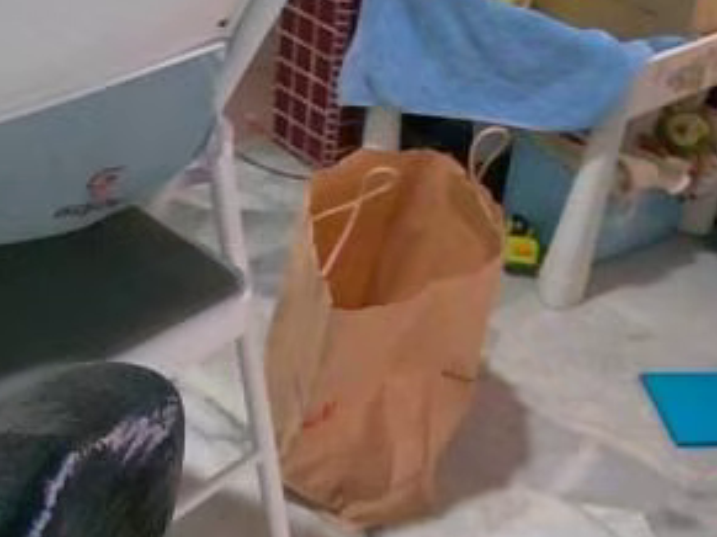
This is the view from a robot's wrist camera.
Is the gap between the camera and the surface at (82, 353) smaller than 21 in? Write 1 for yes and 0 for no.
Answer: 0
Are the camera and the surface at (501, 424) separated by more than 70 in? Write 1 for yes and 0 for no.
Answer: 0
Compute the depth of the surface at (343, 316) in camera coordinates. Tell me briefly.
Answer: The camera is 35.9 in from the surface at (343, 316).
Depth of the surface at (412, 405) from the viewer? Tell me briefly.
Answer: Maybe 41.6 in.
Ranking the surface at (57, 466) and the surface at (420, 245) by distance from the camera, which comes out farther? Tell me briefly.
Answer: The surface at (420, 245) is further.
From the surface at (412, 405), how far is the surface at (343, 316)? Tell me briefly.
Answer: Roughly 7.5 in in a straight line.
